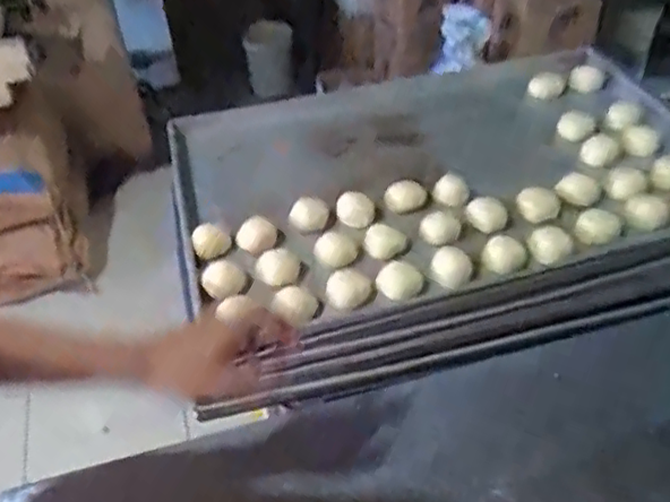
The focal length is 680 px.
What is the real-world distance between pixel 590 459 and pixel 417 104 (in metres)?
0.641

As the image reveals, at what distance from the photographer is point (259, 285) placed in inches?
29.97

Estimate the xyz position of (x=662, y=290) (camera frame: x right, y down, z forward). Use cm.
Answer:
(38.6, 4.6, 80.3)

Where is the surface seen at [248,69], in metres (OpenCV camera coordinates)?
(-0.350, -0.735, 2.761)

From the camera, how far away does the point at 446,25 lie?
159.8 cm

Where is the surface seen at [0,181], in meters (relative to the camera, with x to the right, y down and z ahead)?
(-0.872, -0.182, 1.780)

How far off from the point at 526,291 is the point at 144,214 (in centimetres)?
151.4

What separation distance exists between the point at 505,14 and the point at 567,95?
0.681 meters

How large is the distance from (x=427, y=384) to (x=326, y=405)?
11.1 cm

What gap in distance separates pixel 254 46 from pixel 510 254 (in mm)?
2111

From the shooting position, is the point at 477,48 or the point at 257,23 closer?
the point at 477,48

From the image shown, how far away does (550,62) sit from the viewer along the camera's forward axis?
1.035 meters

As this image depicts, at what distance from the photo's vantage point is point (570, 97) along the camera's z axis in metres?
0.999

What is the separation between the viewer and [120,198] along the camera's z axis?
2083 mm

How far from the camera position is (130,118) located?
209.6cm

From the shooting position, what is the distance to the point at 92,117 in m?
2.017

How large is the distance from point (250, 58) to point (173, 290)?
3.577 feet

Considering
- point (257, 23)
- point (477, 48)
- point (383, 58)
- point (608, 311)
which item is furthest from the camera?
point (257, 23)

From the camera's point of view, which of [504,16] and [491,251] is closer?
[491,251]

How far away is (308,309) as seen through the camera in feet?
2.445

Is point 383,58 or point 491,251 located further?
point 383,58

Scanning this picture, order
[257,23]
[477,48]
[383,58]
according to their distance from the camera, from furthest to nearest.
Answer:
[257,23] > [383,58] > [477,48]

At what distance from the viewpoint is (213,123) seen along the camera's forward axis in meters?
1.043
